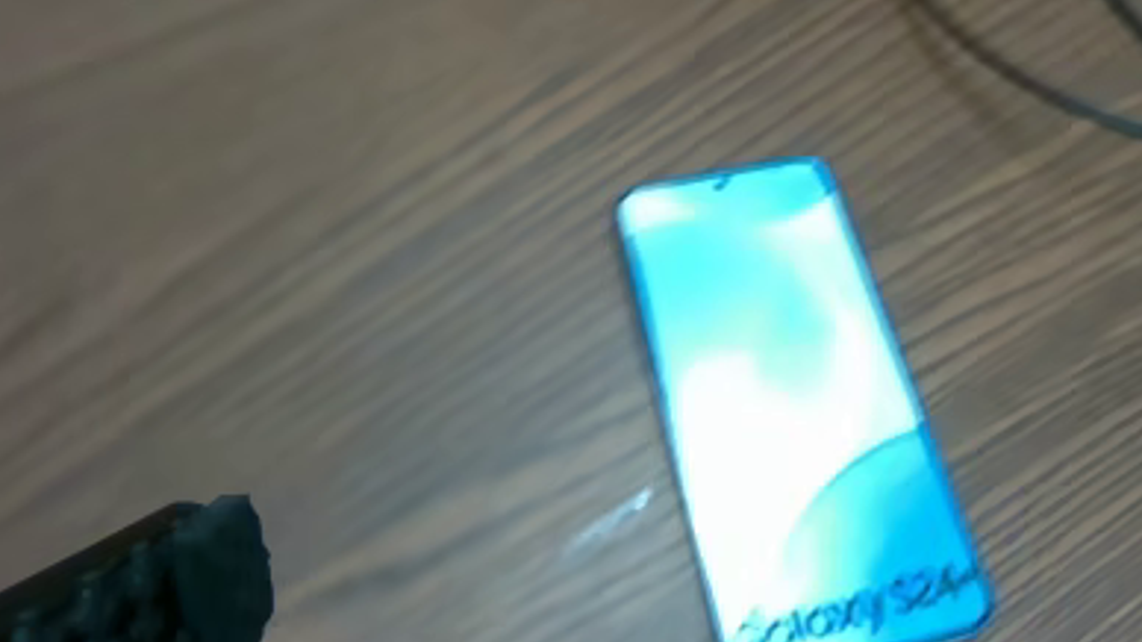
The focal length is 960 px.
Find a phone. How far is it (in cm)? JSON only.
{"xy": [834, 549], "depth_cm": 26.7}
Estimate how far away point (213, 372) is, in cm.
29.1
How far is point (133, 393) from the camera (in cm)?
28.7
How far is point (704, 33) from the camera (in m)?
0.371
